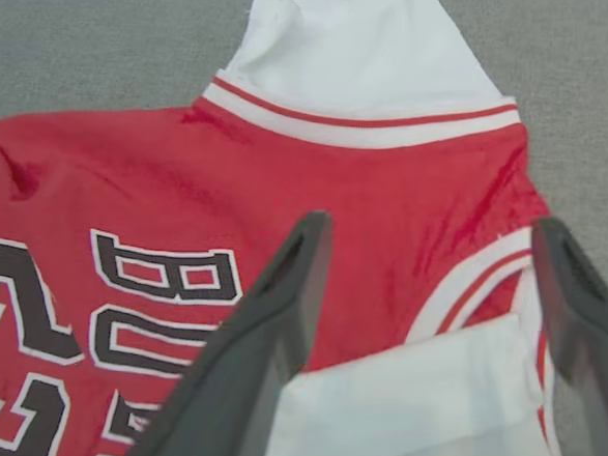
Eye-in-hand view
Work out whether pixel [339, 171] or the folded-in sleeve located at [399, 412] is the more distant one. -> Pixel [339, 171]
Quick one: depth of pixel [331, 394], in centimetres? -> 19.3 centimetres
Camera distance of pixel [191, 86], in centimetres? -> 29.3 centimetres
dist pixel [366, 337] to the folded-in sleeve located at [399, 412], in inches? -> 1.4 inches
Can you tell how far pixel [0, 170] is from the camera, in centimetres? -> 29.0 centimetres
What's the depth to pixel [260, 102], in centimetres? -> 25.5 centimetres
